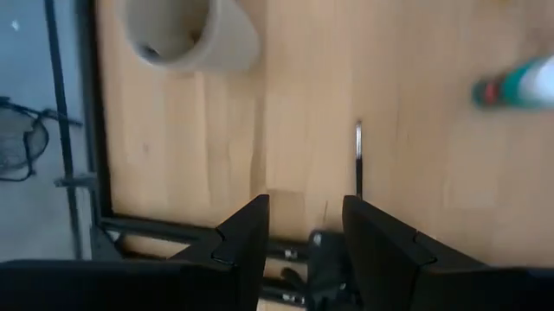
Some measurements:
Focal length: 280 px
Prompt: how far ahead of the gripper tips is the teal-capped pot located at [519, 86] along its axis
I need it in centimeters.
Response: 9.2

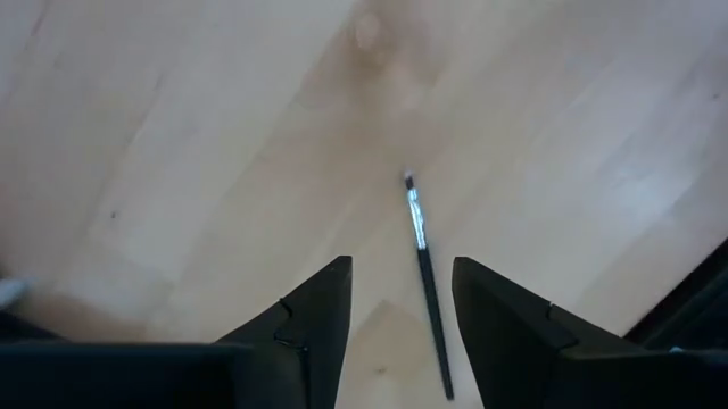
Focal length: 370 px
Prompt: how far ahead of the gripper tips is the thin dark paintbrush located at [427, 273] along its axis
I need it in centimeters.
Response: 7.2

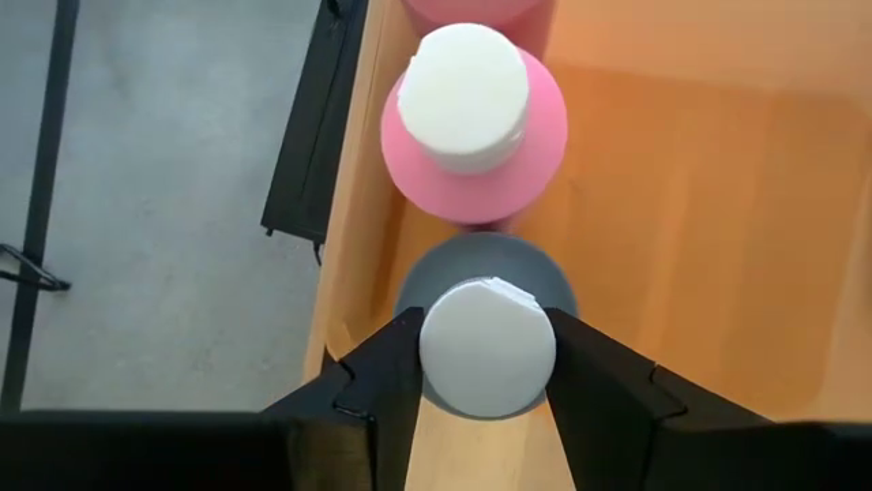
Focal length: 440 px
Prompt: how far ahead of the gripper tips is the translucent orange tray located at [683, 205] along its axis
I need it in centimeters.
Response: 12.8

